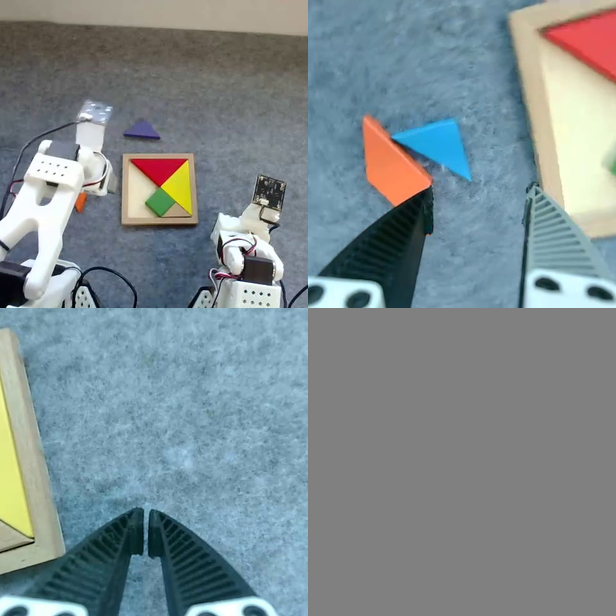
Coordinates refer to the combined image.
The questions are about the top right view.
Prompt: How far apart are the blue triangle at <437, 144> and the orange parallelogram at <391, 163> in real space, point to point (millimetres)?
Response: Around 26 millimetres.

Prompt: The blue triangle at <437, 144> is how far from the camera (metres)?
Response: 0.152 metres.

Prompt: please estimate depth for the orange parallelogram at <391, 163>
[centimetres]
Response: It's 15.3 centimetres away.

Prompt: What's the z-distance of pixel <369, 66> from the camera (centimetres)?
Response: Around 14.7 centimetres.

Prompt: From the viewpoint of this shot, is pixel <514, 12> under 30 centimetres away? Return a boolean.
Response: True

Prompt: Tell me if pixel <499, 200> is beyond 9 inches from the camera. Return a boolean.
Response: False

